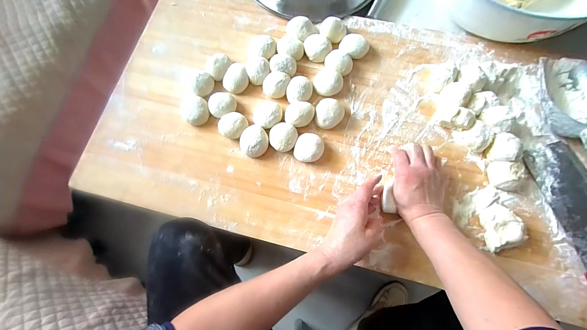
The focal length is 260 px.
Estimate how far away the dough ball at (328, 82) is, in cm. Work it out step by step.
Edge pixels: (312, 81), (343, 81)
Actual size ≈ 6.1 cm
Size in pixels = 343 - 312 = 31 px
Depth = focal length * actual size / size in pixels = 260 * 6.1 / 31 = 51.2 cm
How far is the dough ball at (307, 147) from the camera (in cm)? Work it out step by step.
Edge pixels: (294, 147), (324, 147)
Actual size ≈ 5.5 cm
Size in pixels = 324 - 294 = 30 px
Depth = focal length * actual size / size in pixels = 260 * 5.5 / 30 = 47.7 cm
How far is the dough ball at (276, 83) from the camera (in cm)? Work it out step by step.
Edge pixels: (262, 83), (288, 83)
Actual size ≈ 5.1 cm
Size in pixels = 288 - 262 = 26 px
Depth = focal length * actual size / size in pixels = 260 * 5.1 / 26 = 51.0 cm
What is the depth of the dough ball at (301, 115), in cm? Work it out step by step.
Edge pixels: (284, 113), (314, 113)
Actual size ≈ 5.6 cm
Size in pixels = 314 - 284 = 30 px
Depth = focal length * actual size / size in pixels = 260 * 5.6 / 30 = 48.5 cm
